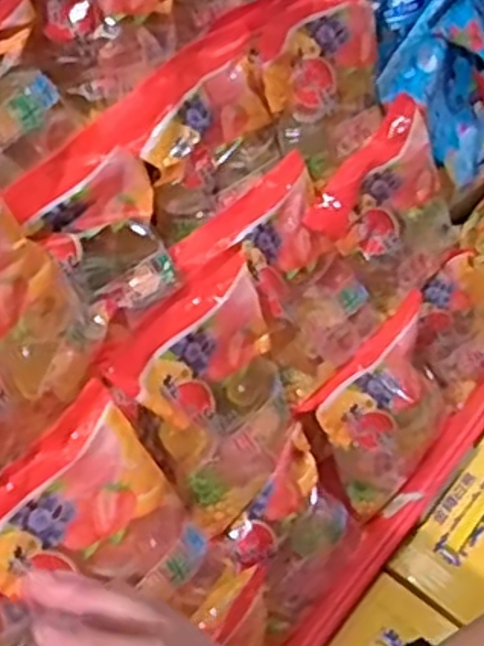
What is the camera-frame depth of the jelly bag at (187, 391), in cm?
71.5
